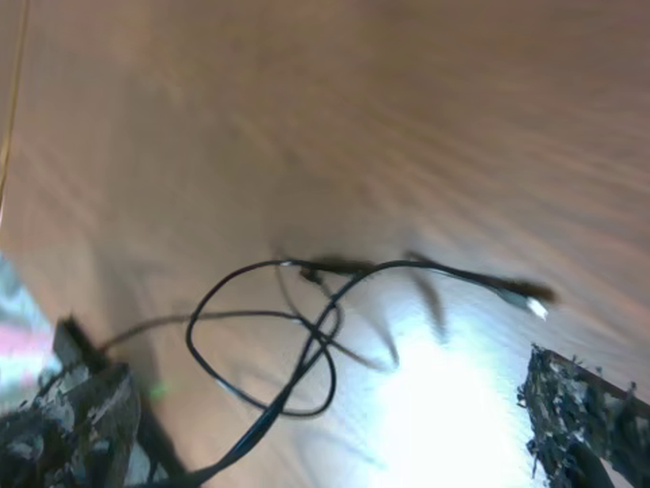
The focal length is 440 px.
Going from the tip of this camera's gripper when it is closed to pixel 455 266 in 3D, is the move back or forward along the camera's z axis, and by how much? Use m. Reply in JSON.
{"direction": "forward", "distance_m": 0.211}

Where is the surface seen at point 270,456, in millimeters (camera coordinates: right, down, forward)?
(-54, 207, 428)

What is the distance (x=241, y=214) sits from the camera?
0.434 m

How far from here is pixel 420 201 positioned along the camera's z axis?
1.046 feet

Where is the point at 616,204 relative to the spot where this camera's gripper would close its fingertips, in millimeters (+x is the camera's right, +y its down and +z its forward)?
(166, -57, 152)

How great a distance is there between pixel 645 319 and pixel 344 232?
20.5 cm

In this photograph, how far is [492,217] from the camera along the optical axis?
289 mm

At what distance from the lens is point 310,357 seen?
0.389 m

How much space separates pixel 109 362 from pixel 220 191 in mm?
341

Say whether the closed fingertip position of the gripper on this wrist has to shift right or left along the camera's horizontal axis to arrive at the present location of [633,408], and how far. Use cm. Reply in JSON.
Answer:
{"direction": "right", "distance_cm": 4.8}

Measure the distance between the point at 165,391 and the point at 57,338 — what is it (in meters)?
0.262

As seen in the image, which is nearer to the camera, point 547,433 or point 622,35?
point 547,433

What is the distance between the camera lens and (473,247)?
0.298m

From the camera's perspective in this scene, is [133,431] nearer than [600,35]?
Yes

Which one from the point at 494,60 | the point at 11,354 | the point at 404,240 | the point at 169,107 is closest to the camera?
the point at 494,60

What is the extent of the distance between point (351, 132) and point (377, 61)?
2.20 inches

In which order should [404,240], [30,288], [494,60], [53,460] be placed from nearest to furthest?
[53,460] < [494,60] < [404,240] < [30,288]

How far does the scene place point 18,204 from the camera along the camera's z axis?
805mm

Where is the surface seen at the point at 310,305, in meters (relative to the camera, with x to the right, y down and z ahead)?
(-0.013, 0.054, 0.386)

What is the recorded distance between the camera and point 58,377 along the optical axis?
65.4cm

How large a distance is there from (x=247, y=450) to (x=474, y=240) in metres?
0.312

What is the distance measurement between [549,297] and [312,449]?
24.6cm

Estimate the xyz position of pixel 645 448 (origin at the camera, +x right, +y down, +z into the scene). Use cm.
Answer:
(4.4, 2.8, 6.1)

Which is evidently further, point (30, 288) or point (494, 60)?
point (30, 288)

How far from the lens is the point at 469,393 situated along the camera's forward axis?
30.4cm

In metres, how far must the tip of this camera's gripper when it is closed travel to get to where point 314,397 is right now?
0.311

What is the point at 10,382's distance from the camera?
3.545ft
